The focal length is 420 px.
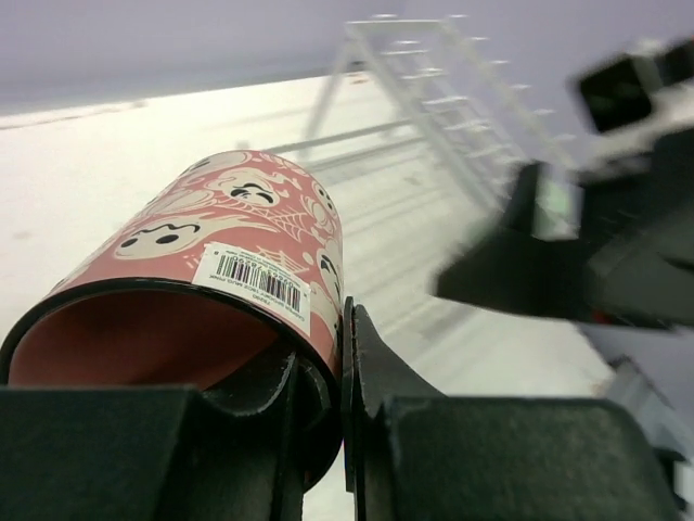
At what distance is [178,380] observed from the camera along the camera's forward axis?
0.149m

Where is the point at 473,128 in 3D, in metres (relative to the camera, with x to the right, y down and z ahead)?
(0.210, -0.238, 0.741)

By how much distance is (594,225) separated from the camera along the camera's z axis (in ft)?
0.806

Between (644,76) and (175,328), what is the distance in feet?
0.871

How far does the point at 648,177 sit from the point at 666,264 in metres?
0.081

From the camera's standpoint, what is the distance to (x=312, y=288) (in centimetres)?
11.7

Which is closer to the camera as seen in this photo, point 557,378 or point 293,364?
point 293,364

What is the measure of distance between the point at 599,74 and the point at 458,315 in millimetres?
409

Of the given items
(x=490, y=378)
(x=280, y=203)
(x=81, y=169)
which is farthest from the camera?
(x=490, y=378)

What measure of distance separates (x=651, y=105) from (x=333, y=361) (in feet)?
0.781

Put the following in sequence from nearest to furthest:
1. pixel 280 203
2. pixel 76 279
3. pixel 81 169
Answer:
pixel 76 279
pixel 280 203
pixel 81 169

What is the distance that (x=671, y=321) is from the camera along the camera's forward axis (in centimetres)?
15.1

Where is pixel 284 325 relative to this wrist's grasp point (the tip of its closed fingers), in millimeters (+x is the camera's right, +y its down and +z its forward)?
(-8, -10, -50)

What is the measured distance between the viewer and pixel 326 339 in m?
0.110

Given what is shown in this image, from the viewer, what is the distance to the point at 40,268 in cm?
42.1

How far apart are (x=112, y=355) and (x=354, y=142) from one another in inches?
23.53

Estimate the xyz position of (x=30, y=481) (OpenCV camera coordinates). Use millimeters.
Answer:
(-24, 16, 31)

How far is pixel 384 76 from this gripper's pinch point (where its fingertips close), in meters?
0.324

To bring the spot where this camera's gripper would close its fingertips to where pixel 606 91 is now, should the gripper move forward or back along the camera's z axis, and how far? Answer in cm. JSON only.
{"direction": "forward", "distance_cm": 9.4}

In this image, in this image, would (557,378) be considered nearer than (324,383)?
No

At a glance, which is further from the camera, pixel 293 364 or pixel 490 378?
pixel 490 378

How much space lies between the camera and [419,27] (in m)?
0.476

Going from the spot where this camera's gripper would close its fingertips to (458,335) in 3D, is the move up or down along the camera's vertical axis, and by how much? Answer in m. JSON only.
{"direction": "down", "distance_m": 0.076}

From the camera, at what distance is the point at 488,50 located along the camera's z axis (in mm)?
698

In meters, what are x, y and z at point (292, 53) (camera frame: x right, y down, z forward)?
(-0.106, -0.363, 0.726)

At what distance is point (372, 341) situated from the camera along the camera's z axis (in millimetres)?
109

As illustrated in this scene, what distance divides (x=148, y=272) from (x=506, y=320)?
0.621 metres
